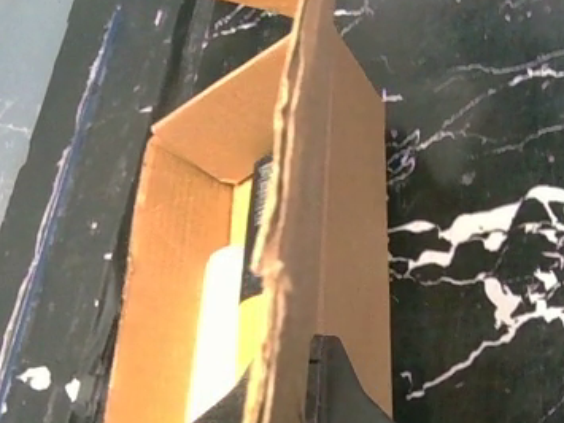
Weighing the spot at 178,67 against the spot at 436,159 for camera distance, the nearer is the spot at 436,159.
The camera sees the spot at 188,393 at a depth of 27.7 centimetres.
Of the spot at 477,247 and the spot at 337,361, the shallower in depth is the spot at 337,361.
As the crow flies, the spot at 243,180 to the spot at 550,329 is 15.9 centimetres.
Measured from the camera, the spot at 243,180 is 32.5 centimetres away.
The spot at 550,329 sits 21.7 centimetres from the camera.
